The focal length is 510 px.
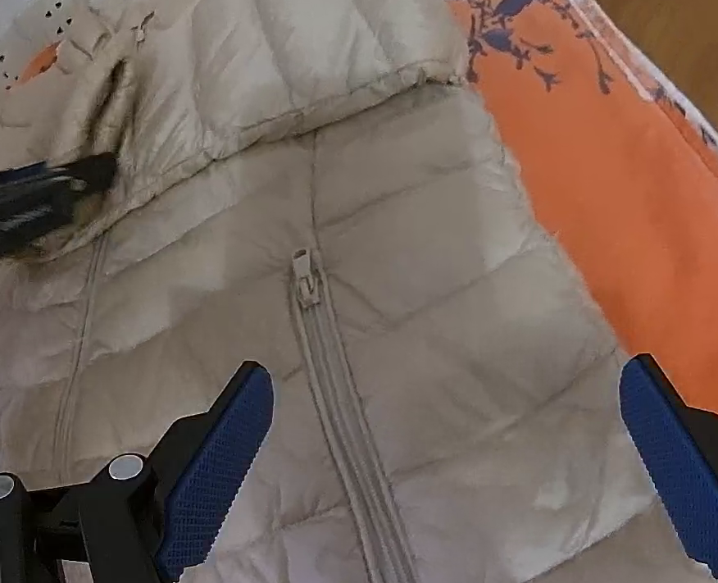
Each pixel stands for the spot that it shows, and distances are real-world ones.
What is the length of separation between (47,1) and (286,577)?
650mm

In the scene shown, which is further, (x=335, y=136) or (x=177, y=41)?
(x=177, y=41)

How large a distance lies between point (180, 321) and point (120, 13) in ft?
1.172

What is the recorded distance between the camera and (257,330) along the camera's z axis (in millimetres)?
184

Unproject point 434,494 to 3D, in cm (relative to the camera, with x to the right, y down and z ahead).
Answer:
(2.1, 6.2, 14.2)

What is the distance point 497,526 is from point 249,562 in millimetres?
80

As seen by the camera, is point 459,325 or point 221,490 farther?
point 459,325

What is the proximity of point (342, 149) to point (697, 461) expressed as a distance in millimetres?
185

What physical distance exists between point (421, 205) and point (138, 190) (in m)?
0.161

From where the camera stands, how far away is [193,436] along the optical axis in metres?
0.089

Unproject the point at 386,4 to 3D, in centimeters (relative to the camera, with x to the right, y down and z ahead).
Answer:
(1.0, -15.1, 23.4)

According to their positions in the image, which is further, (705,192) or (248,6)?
(248,6)

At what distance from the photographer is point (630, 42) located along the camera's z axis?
243mm

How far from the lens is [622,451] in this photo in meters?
0.131

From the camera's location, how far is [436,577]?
130 millimetres

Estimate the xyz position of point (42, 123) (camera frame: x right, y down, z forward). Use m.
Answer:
(-0.279, -0.133, 0.350)

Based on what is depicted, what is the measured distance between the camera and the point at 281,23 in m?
0.249

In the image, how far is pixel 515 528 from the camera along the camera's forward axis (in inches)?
5.13

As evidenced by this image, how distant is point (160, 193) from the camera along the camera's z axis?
9.67 inches

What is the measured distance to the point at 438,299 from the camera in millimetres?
168

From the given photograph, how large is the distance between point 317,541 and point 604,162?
0.632 feet

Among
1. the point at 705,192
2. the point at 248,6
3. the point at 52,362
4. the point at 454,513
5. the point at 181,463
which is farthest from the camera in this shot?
the point at 248,6

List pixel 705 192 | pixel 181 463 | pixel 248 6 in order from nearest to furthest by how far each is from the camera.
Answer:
pixel 181 463
pixel 705 192
pixel 248 6
